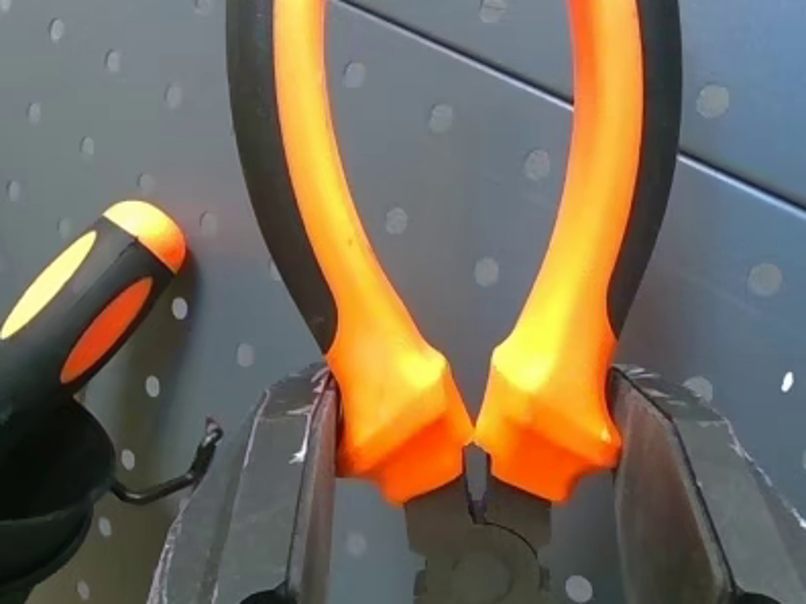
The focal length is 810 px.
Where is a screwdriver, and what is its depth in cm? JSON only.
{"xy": [104, 281], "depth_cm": 19.7}
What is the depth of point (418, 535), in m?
0.15
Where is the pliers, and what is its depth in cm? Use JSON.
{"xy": [485, 602], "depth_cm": 14.5}
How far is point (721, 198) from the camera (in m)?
0.15
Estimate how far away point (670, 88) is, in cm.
11.9
